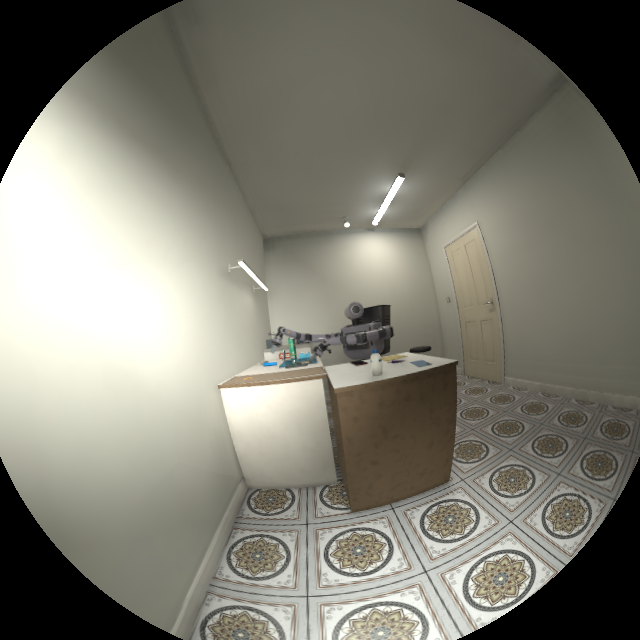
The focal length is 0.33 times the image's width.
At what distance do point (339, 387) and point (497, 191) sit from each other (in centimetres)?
262.5

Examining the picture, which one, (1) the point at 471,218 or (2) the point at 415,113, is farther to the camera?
(1) the point at 471,218

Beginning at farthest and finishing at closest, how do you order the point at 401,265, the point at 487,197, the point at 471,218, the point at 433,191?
the point at 401,265 → the point at 433,191 → the point at 471,218 → the point at 487,197

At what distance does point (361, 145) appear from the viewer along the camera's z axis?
1.438 meters

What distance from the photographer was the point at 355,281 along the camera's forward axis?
10.386ft

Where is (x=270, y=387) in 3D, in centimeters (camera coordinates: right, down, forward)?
(-26.7, 36.4, 107.0)

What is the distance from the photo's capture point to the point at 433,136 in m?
1.216

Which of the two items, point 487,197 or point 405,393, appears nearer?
point 405,393

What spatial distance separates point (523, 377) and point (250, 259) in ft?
11.206

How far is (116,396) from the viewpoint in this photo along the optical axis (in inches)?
14.23

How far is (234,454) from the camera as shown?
1034 mm

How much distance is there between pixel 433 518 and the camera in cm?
56.4

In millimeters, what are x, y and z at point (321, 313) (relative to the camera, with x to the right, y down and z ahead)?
(22, -96, 3106)

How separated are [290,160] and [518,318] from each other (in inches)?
112.63

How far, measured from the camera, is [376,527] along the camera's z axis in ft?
2.022

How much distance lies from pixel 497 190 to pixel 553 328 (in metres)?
1.574

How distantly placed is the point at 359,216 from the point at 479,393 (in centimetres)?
288.1

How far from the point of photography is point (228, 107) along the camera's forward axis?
829mm

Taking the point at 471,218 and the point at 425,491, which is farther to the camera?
the point at 471,218

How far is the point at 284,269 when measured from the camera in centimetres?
312.9

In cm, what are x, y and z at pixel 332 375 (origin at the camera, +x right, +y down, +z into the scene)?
(6.4, 28.5, 105.1)

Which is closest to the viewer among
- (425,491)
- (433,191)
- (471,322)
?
(425,491)

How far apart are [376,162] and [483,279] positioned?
1.898 metres
